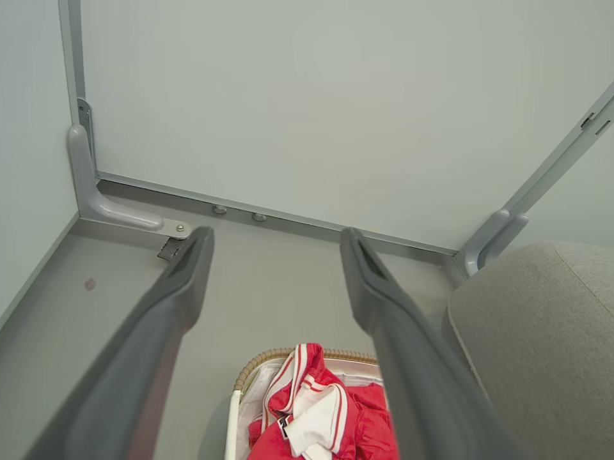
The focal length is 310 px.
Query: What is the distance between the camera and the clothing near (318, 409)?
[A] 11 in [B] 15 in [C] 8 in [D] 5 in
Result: B
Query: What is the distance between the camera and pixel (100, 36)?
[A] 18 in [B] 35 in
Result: A
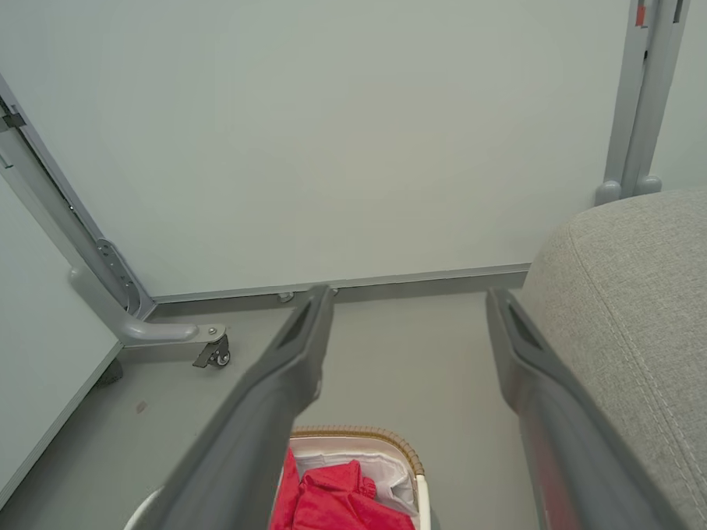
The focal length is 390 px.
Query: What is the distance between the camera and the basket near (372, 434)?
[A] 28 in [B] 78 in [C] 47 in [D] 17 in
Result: D
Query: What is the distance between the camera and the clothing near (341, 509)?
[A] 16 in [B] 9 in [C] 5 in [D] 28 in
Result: A
